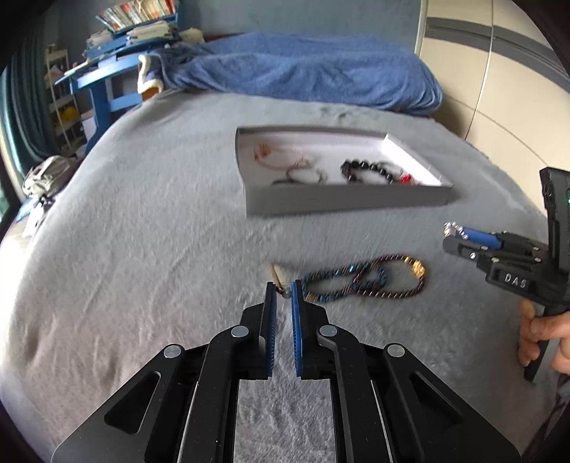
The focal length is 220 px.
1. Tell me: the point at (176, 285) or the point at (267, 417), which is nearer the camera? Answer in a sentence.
Comparing how far the point at (176, 285) and the point at (267, 417) are from the camera, the nearer is the point at (267, 417).
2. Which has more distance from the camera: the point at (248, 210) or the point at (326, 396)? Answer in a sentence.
Between the point at (326, 396) and the point at (248, 210), the more distant from the lens is the point at (248, 210).
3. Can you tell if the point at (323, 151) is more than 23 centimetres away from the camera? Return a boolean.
true
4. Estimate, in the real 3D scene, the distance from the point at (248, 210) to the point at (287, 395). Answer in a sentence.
The distance from the point at (248, 210) to the point at (287, 395) is 15.9 centimetres.
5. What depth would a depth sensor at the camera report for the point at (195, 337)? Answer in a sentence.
The point at (195, 337) sits 12.9 centimetres from the camera.
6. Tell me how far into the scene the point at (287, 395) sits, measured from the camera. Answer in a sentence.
As far as I can tell, the point at (287, 395) is 10.8 centimetres from the camera.
